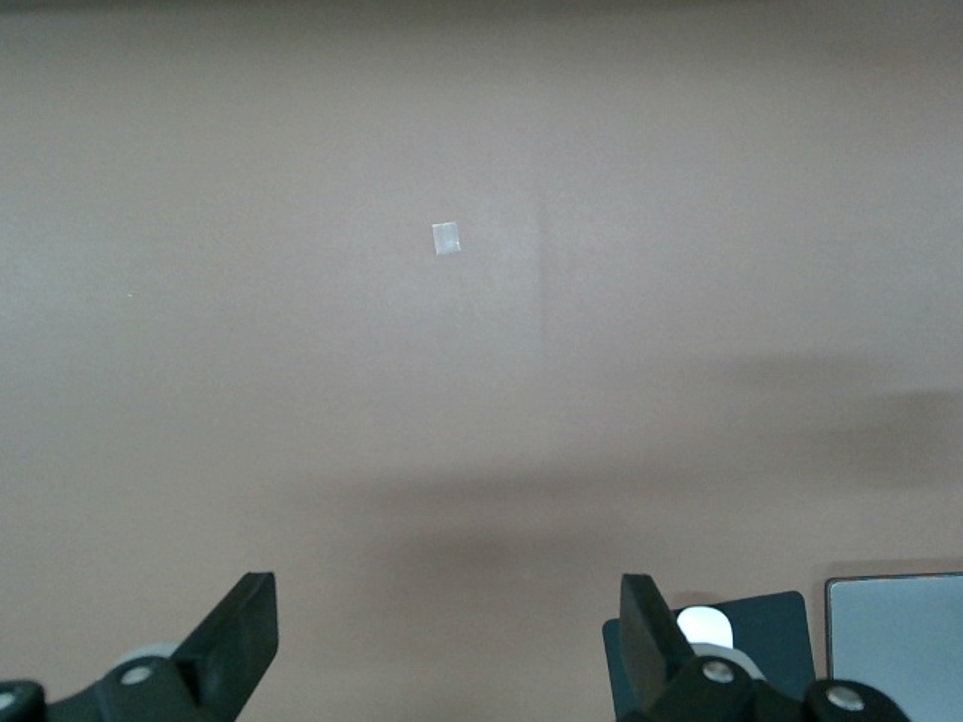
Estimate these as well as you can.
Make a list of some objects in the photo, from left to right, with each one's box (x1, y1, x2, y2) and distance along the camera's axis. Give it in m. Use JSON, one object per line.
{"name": "small white square sticker", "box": [432, 223, 460, 256], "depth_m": 0.577}
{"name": "gray tablet", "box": [826, 573, 963, 722], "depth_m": 0.578}

